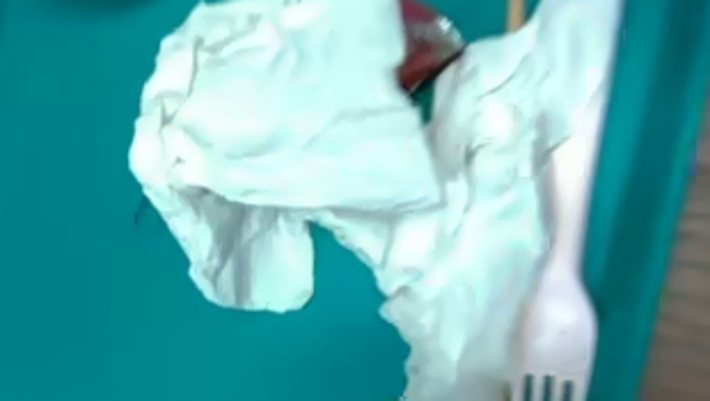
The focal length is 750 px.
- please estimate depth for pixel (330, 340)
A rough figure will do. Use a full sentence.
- The camera sees pixel (330, 340) at a depth of 27 centimetres.
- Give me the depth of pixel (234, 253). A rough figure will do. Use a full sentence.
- The camera sees pixel (234, 253) at a depth of 26 centimetres.
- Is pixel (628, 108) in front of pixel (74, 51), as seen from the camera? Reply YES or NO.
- YES
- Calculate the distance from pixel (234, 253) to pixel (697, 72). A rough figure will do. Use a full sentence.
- Measured in 3D, the distance from pixel (234, 253) to pixel (697, 72) is 16 centimetres.
